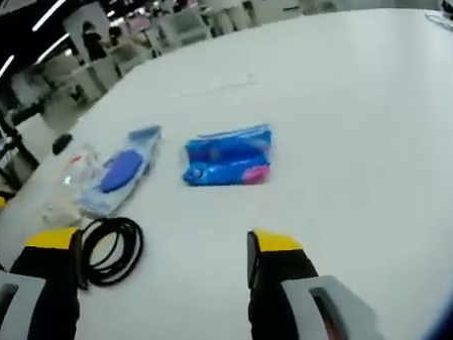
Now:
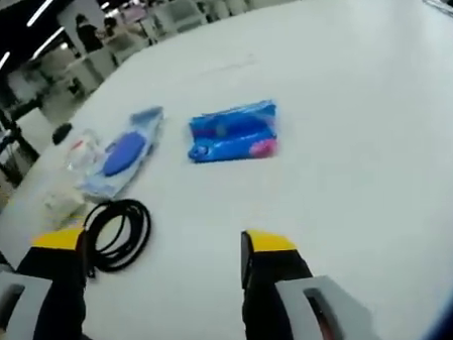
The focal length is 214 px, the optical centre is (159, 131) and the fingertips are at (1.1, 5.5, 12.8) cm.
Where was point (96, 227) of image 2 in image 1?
[90, 243]
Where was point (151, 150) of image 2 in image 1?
[148, 170]
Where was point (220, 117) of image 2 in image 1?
[215, 141]
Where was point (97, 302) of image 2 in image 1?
[90, 313]
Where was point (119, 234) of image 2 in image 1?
[113, 251]
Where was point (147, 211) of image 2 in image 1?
[140, 229]
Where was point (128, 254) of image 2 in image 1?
[121, 271]
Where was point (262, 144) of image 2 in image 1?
[255, 171]
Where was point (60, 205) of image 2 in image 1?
[56, 218]
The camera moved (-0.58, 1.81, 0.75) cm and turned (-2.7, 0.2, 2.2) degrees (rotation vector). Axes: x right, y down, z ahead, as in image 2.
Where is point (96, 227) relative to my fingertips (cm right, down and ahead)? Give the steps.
Same point in image 1: (90, 243)
Lens distortion: too large to triangulate
Depth by eye ≈ 28.3 cm
Right of the camera ≈ -9.3 cm
Down from the camera ≈ 14.2 cm
From the fingertips = (right, down, depth) - fingertips = (-9.3, 14.2, 28.3) - (1.1, 5.5, 12.8) = (-10.4, 8.7, 15.5) cm
Would closing now pinch that exact spot? no
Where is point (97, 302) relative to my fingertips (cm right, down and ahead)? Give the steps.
Same point in image 1: (90, 313)
Lens distortion: too large to triangulate
Depth by eye ≈ 18.9 cm
Right of the camera ≈ -7.5 cm
Down from the camera ≈ 20.7 cm
From the fingertips = (right, down, depth) - fingertips = (-7.5, 20.7, 18.9) - (1.1, 5.5, 12.8) = (-8.6, 15.2, 6.1) cm
Would closing now pinch that exact spot? no
